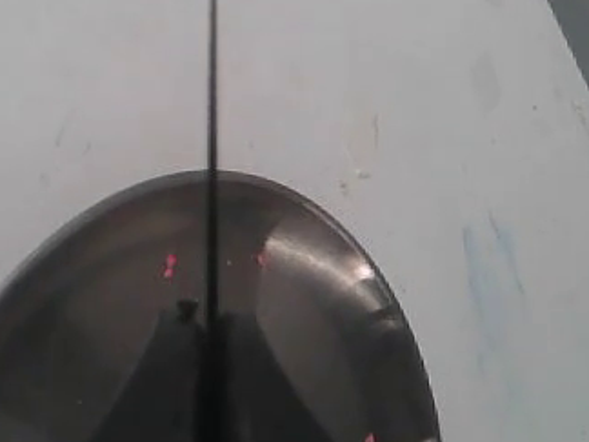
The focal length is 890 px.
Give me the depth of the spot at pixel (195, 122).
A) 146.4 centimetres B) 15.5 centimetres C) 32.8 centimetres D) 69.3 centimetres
C) 32.8 centimetres

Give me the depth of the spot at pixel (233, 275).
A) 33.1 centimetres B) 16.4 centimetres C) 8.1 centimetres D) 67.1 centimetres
A) 33.1 centimetres

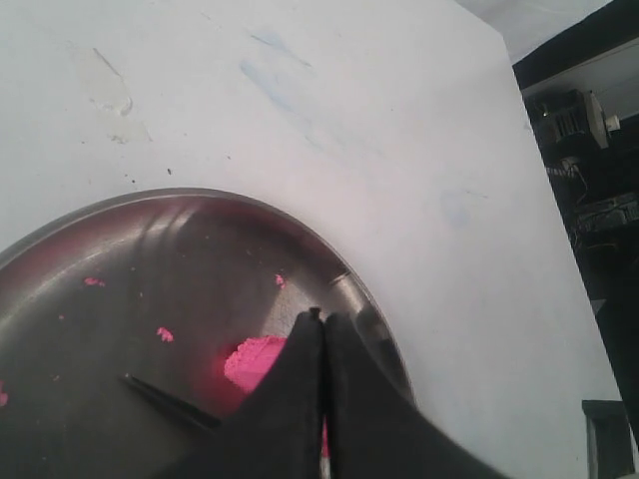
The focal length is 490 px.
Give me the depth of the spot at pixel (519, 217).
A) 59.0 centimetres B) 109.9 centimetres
A) 59.0 centimetres

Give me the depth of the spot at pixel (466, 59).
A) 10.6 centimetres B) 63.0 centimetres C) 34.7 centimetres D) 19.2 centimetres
B) 63.0 centimetres

